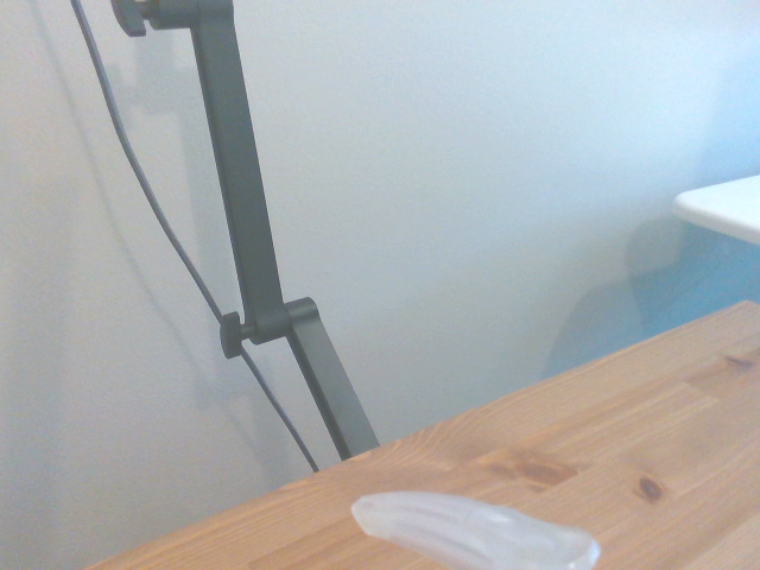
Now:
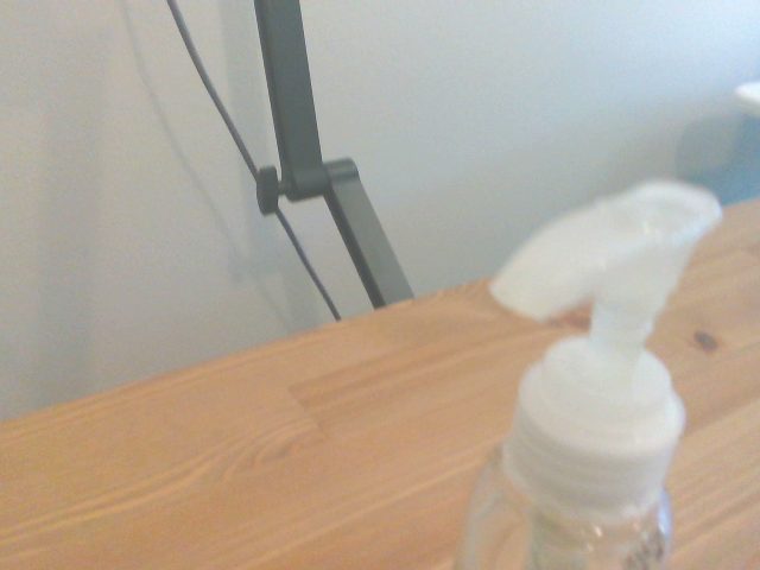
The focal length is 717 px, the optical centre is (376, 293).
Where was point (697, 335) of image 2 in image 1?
[642, 483]
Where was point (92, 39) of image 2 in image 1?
[60, 192]
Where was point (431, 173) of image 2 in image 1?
[392, 290]
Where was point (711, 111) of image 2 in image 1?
[656, 215]
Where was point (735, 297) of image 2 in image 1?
[678, 436]
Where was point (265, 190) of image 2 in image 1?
[228, 337]
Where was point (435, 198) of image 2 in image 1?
[396, 312]
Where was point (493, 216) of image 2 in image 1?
[453, 325]
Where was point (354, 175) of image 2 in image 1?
[314, 314]
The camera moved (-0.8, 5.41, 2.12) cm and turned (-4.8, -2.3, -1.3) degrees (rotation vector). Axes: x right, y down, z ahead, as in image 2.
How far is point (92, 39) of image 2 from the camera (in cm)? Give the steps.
Match in image 1: (60, 192)
Lens distortion: small
Corrected for the turn = (60, 192) rotated by (4.8, 2.3, 1.3) degrees = (92, 125)
Shift in y = 125 − 39 = 86 px
Pixels from centre = 125 − 293 = -168 px
Depth = (focal length × move down − pixels from centre × move ahead) ÷ shift = (717 × 5.41 − (-168) × 2.12) ÷ 86 = (3878.97 − (-356.16)) ÷ 86 = 4235.13 ÷ 86 = 49.2 cm
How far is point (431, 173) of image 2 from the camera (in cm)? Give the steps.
Match in image 1: (392, 290)
Lens distortion: small
Corrected for the turn = (392, 290) rotated by (4.8, 2.3, 1.3) degrees = (422, 230)
Shift in y = 230 − 173 = 57 px
Pixels from centre = 230 − 293 = -63 px
Depth = (focal length × move down − pixels from centre × move ahead) ÷ shift = (717 × 5.41 − (-63) × 2.12) ÷ 57 = (3878.97 − (-133.56)) ÷ 57 = 4012.53 ÷ 57 = 70.4 cm
